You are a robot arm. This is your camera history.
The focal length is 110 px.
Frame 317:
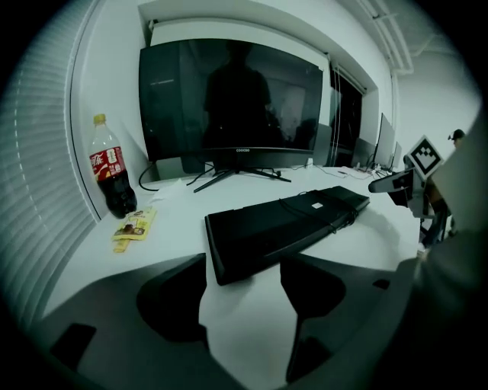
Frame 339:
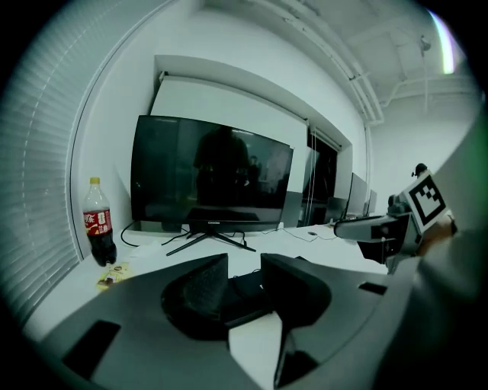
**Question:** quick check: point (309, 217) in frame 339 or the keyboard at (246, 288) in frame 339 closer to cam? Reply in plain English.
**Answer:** the keyboard at (246, 288) in frame 339

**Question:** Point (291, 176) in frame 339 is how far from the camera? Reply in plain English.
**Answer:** It's 950 mm away.

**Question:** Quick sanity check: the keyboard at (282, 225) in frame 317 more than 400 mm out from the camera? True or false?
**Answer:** False

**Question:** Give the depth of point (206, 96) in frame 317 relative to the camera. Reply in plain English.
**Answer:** Estimated at 257 mm.

